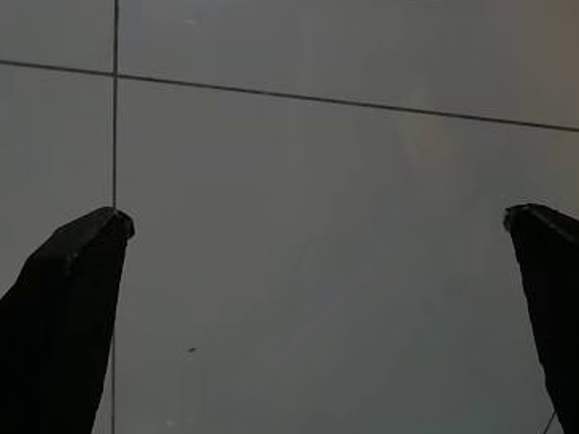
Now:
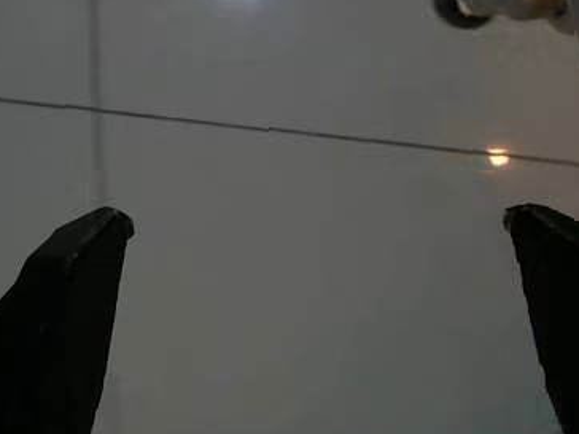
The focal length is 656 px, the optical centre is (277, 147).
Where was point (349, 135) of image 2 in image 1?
[380, 106]
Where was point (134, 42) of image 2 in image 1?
[158, 3]
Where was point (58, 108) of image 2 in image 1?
[70, 74]
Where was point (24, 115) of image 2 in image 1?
[32, 81]
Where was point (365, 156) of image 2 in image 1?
[394, 128]
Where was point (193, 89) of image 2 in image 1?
[219, 56]
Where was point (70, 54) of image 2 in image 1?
[87, 16]
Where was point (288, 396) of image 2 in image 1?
[296, 370]
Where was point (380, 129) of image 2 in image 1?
[413, 100]
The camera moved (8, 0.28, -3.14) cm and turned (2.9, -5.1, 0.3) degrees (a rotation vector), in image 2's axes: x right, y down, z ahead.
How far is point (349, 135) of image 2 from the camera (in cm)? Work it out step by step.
Same point in image 1: (380, 106)
Lens distortion: small
With the camera's turn undone = (380, 106) rotated by (-2.9, 5.1, -0.3) degrees = (440, 138)
Parallax in x = 440 − 349 = 91 px
Pixels from centre = 440 − 277 = 163 px
Depth = (focal length × move right − pixels from centre × move ahead) / parallax = (656 × 8 − 163 × (-3.14)) / 91 = (5248 − (-511.82)) / 91 = 5759.82 / 91 = 63.3 cm
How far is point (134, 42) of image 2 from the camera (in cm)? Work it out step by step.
Same point in image 1: (158, 3)
Lens distortion: small
With the camera's turn undone = (158, 3) rotated by (-2.9, 5.1, -0.3) degrees = (218, 39)
Parallax in x = 218 − 134 = 84 px
Pixels from centre = 218 − 277 = -59 px
Depth = (focal length × move right − pixels from centre × move ahead) / parallax = (656 × 8 − (-59) × (-3.14)) / 84 = (5248 − 185.26) / 84 = 5062.74 / 84 = 60.3 cm
